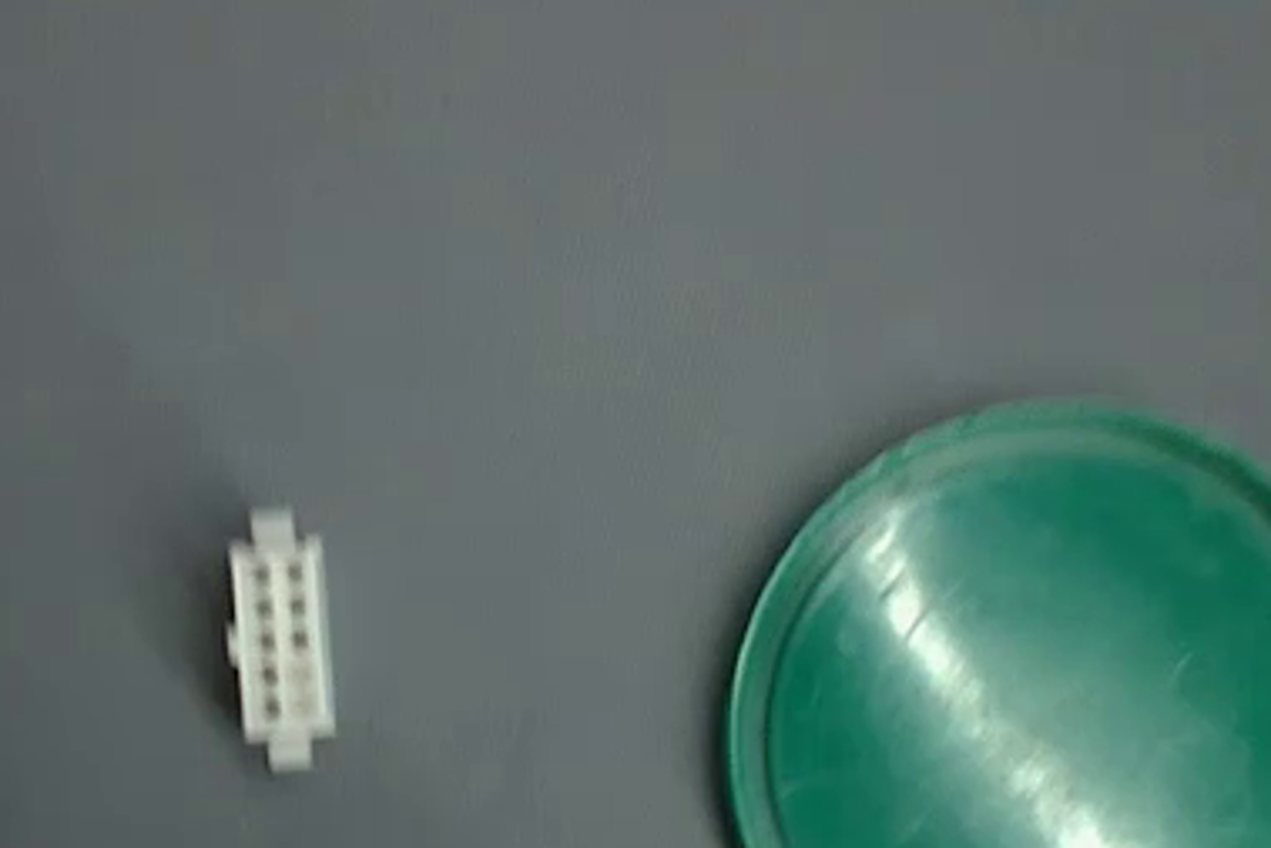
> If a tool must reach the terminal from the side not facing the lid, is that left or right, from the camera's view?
left
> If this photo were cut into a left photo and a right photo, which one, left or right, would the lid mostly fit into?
right
